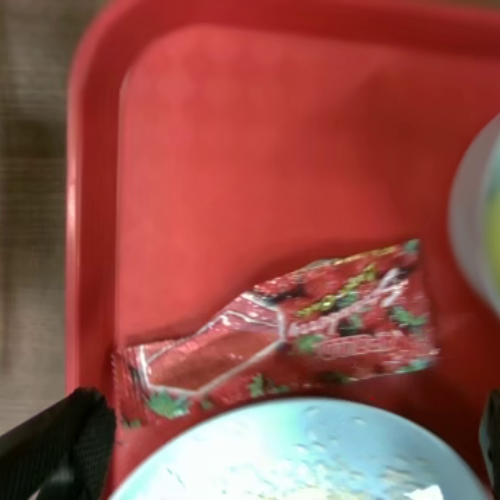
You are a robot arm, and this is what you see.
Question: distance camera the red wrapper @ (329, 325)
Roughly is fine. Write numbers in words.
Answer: twenty centimetres

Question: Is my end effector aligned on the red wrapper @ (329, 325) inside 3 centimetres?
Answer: no

